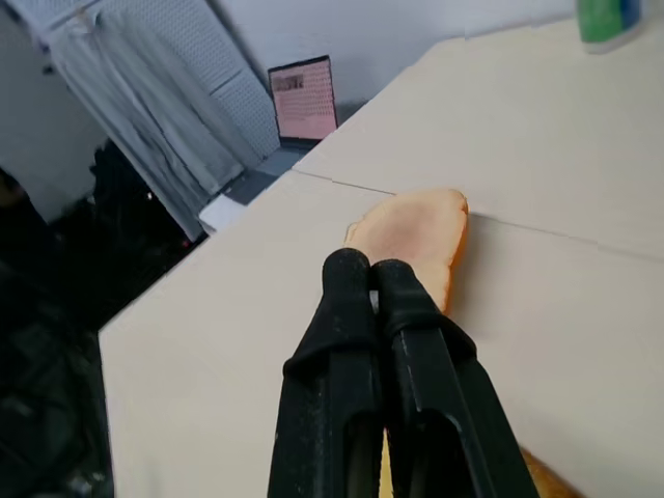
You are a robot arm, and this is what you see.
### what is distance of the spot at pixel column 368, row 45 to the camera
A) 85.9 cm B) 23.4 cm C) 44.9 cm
A

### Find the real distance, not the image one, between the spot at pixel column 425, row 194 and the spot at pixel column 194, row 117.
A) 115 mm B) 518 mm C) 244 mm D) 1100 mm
D

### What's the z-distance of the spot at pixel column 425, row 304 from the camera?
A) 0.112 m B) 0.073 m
B

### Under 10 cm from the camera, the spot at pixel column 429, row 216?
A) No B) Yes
A

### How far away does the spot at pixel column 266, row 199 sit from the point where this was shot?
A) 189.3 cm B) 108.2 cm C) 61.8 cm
C

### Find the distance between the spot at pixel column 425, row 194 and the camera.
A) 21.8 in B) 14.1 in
B

